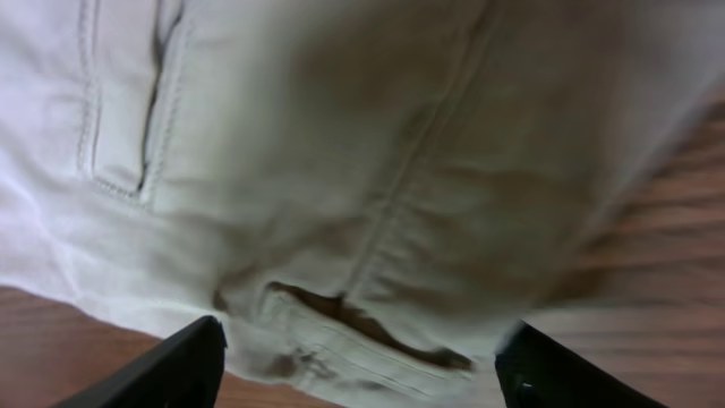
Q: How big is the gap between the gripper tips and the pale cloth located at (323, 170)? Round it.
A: about 4 cm
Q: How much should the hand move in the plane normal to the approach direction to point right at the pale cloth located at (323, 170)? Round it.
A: 1 cm left and 4 cm up
